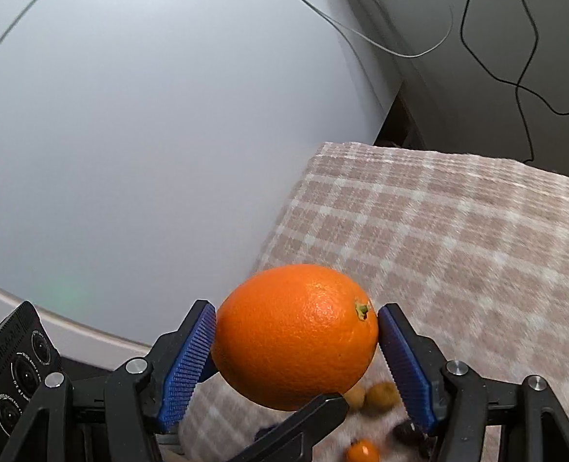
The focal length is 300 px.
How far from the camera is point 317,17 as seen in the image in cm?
36.3

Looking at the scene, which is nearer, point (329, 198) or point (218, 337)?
point (218, 337)

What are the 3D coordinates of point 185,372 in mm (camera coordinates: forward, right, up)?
(79, -30, -42)

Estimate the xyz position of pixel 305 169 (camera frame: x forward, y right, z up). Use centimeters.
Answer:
(39.5, 2.8, 8.2)

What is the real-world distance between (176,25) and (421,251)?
0.337 metres

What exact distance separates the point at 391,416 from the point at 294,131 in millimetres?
353

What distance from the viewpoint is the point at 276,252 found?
360 mm

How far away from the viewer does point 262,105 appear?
13.79 inches

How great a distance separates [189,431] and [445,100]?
2.333ft

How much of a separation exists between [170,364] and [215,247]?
0.943 feet

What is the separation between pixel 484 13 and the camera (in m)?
0.268

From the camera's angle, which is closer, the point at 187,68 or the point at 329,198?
the point at 187,68

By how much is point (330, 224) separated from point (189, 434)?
1.060 feet

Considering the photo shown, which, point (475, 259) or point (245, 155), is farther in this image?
point (245, 155)

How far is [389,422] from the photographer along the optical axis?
0.194 meters

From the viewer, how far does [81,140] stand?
0.737 feet

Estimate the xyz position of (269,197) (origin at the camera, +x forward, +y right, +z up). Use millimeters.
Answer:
(392, -20, 44)

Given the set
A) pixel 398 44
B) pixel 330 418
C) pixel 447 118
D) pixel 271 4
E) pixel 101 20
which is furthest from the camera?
pixel 447 118

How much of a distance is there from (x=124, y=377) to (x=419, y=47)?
58.6cm

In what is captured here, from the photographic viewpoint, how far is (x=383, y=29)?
1.435 feet

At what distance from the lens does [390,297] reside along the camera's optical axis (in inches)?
9.78

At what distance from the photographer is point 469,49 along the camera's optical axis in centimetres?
34.2

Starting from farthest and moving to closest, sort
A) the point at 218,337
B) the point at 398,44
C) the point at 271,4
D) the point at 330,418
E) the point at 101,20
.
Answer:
1. the point at 398,44
2. the point at 271,4
3. the point at 101,20
4. the point at 218,337
5. the point at 330,418
